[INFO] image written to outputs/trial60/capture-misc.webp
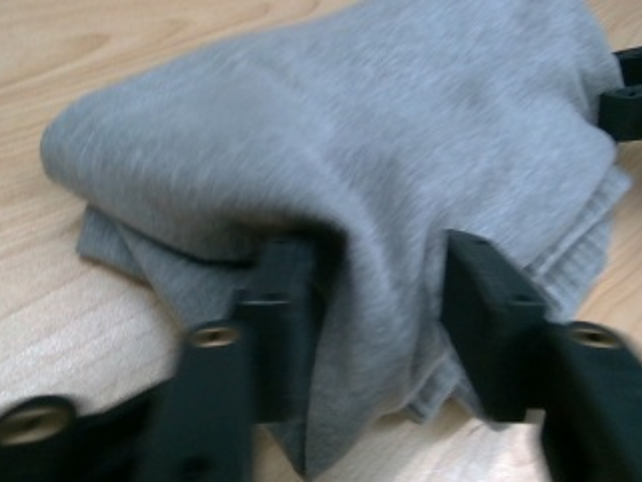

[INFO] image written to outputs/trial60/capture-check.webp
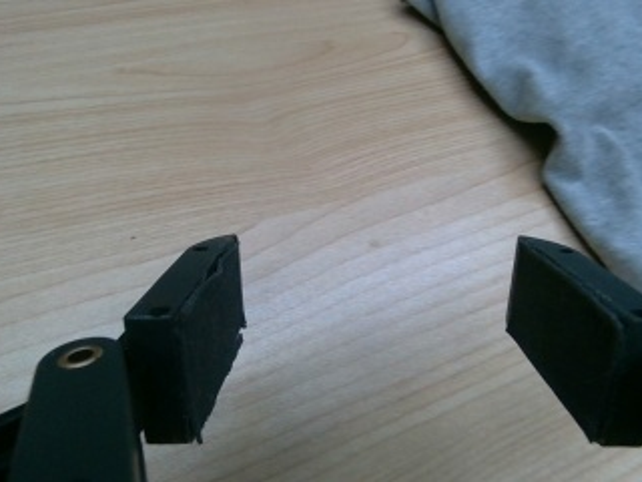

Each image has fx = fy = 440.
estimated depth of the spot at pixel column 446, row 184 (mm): 171
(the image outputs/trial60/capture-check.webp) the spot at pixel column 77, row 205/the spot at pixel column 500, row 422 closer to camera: spot at pixel column 500, row 422
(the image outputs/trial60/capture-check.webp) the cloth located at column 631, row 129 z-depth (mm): 169
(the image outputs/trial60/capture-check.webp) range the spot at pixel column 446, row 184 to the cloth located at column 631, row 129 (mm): 78
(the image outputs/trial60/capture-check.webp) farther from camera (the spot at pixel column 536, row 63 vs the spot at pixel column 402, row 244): spot at pixel column 536, row 63
